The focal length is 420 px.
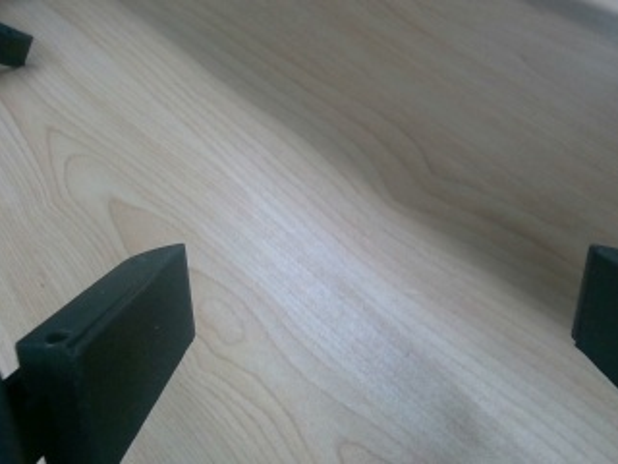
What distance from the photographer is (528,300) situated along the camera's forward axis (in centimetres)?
15.3

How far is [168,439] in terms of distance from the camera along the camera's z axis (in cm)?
14.3

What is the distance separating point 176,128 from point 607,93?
225mm

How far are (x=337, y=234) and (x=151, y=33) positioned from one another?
192mm

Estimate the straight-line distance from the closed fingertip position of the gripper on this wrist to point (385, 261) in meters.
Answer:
0.059

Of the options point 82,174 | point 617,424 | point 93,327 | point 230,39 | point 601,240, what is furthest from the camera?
point 230,39

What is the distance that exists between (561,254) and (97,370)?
0.541 ft

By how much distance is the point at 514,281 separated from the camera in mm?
158

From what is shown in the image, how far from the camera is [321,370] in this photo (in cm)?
14.9

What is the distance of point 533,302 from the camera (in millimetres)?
152

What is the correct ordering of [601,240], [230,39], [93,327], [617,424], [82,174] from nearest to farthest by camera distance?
1. [93,327]
2. [617,424]
3. [601,240]
4. [82,174]
5. [230,39]

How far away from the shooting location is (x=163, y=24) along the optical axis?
27.6 centimetres

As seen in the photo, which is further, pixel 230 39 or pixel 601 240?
pixel 230 39

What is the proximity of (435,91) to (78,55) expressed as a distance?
0.706 feet

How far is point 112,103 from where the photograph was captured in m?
0.239

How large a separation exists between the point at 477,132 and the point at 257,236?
118 millimetres

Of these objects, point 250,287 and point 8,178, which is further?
point 8,178

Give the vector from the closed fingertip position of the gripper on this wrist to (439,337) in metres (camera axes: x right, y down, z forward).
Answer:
(0.029, 0.032, 0.039)

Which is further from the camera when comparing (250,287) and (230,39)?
(230,39)

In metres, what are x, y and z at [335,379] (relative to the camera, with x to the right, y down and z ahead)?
(0.009, 0.052, 0.147)

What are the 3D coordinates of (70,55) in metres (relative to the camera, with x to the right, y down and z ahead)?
(-0.144, -0.108, 0.267)

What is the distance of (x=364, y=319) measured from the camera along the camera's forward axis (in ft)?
0.515

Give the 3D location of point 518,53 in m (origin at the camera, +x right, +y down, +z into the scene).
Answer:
(0.120, -0.102, 0.229)

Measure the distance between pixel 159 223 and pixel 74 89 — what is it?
0.383ft

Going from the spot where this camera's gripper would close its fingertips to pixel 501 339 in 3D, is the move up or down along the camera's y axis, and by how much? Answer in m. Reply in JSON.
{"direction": "down", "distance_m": 0.033}

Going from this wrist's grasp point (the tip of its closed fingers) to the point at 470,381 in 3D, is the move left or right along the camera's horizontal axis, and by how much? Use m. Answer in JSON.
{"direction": "right", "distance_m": 0.037}

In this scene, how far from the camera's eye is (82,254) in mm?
188
